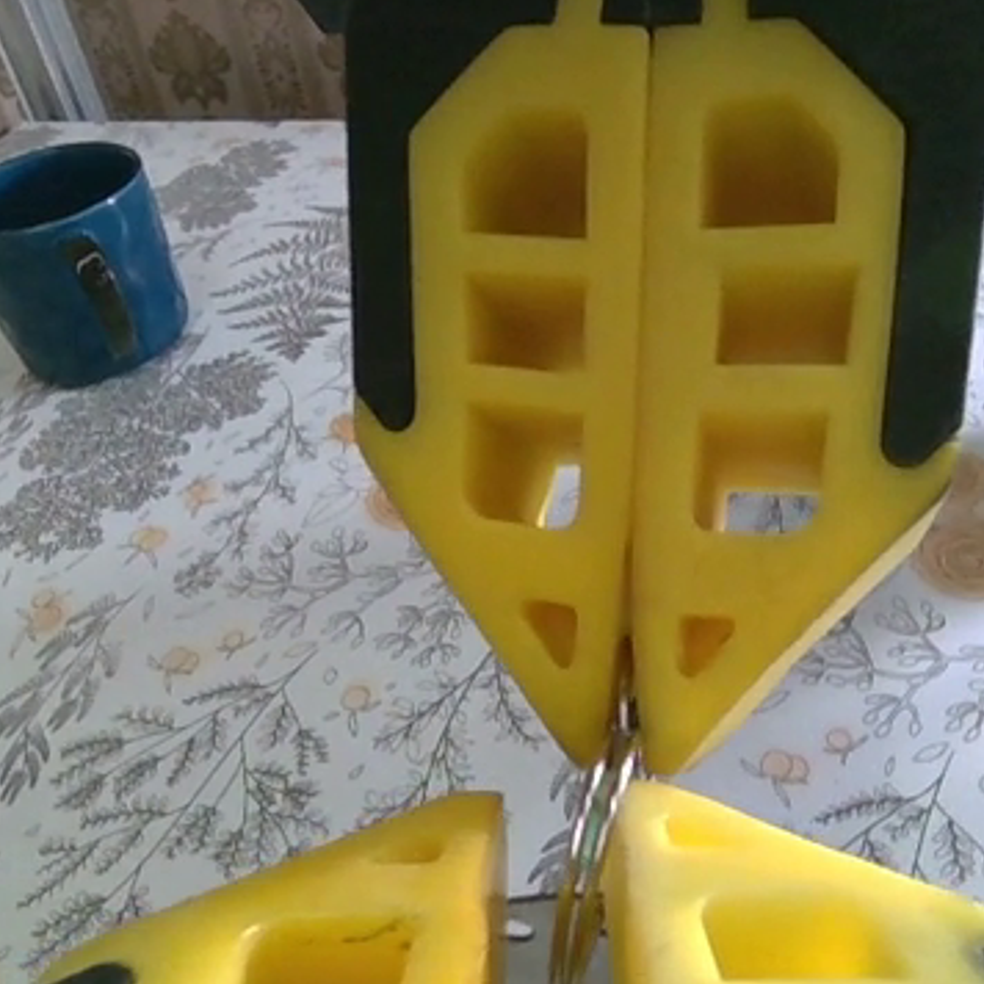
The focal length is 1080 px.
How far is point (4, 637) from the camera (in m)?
0.386
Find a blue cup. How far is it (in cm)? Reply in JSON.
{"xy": [56, 233], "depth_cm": 44.9}
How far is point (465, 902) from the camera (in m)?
0.072
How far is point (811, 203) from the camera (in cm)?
9.0
